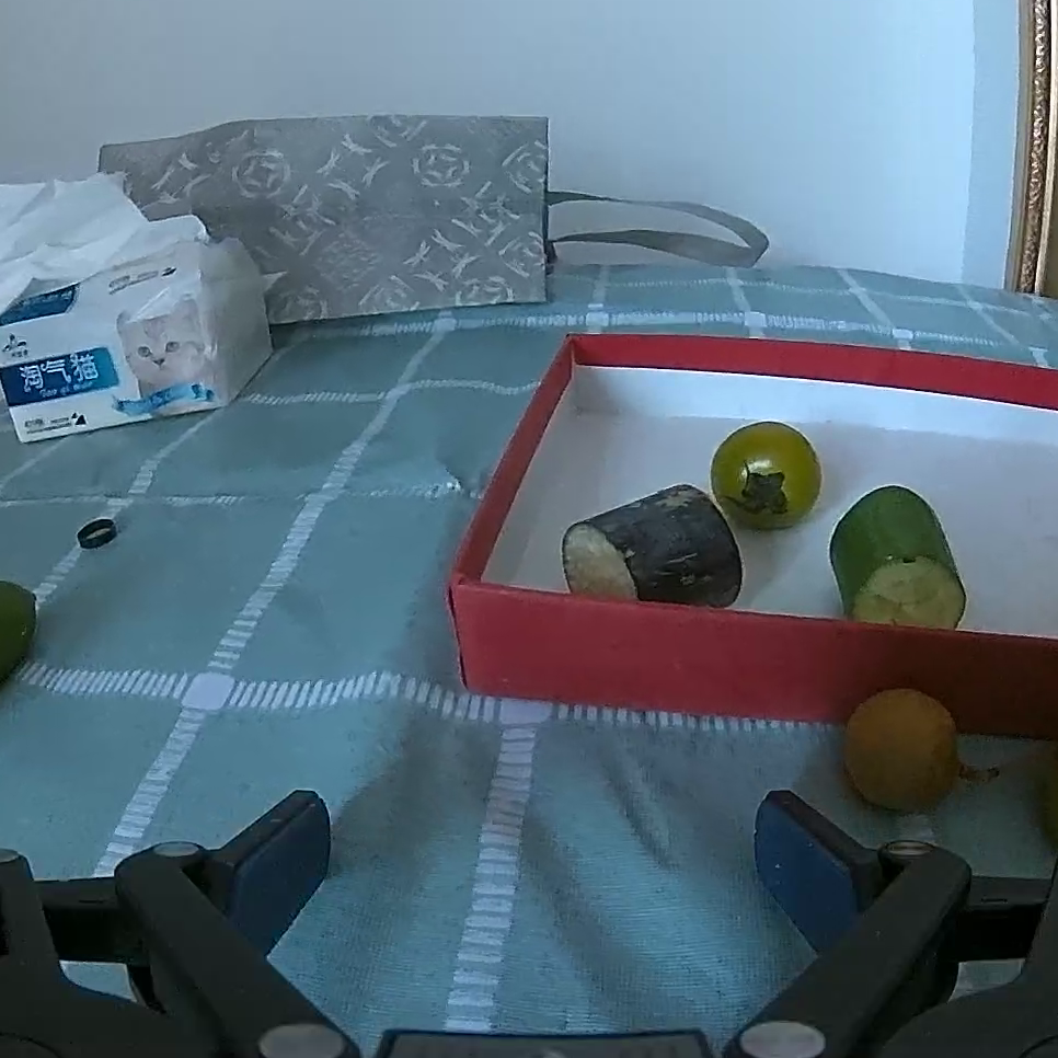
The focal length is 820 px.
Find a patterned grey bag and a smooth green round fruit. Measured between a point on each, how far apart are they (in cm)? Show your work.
Patterned grey bag: pixel (372, 211), depth ≈ 44.7 cm
Smooth green round fruit: pixel (761, 469), depth ≈ 23.9 cm
Gap in the image plane ≈ 26.0 cm
Depth gap = 44.7 − 23.9 = 20.8 cm
Total distance = √(gap in the image plane² + depth gap²) = √(26.0² + 20.8²) = 33.3 cm
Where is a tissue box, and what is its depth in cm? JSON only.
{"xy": [165, 335], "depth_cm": 35.1}
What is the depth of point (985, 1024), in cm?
5.7
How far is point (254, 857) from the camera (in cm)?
11.1
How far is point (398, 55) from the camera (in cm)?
63.9
